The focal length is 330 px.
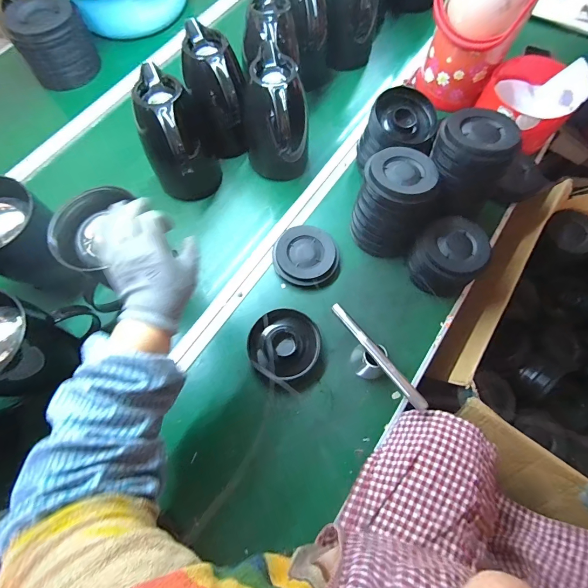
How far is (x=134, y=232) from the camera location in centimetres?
35.7

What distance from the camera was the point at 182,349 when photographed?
1.845 feet

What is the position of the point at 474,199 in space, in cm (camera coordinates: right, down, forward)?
(33.5, -17.4, 60.9)

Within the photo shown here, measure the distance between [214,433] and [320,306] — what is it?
0.275 meters

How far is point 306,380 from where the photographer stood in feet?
1.822

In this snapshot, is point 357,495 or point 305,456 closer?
point 357,495

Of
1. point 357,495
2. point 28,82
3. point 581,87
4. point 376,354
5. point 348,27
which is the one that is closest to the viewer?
point 357,495

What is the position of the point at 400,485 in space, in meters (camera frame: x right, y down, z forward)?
(0.141, 0.254, 0.438)

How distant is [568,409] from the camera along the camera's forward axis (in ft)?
2.434

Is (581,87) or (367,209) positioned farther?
(581,87)

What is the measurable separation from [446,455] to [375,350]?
0.166 meters

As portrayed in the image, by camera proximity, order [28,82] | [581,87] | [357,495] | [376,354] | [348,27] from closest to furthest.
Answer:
[357,495]
[376,354]
[581,87]
[348,27]
[28,82]

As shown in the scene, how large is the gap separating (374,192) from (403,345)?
27.0 centimetres

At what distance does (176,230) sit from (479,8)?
0.680m

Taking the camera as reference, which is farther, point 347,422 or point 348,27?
point 348,27

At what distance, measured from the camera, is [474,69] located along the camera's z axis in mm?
686

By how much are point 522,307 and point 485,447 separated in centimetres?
43.6

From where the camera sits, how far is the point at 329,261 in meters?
0.607

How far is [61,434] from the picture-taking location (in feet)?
0.964

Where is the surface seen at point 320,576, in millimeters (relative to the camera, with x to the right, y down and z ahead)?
(20, 219, 255)

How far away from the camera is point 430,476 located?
43.5cm

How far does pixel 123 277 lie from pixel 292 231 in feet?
1.093

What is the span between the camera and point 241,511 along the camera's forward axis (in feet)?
1.624
